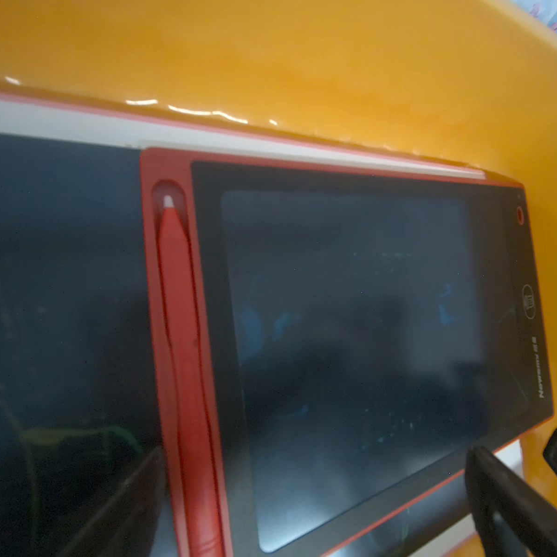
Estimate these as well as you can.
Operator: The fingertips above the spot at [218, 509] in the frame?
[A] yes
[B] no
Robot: A
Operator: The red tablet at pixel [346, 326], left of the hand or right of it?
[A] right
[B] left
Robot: A
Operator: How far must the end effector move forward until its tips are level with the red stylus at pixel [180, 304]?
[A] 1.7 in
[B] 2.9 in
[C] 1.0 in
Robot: C
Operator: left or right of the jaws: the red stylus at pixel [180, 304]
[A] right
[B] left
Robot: B
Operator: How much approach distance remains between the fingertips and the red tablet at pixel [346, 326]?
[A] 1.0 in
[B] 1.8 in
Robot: B
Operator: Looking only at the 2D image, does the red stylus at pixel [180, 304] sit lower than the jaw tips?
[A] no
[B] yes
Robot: A
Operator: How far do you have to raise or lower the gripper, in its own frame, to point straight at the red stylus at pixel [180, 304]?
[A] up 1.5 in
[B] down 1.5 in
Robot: A
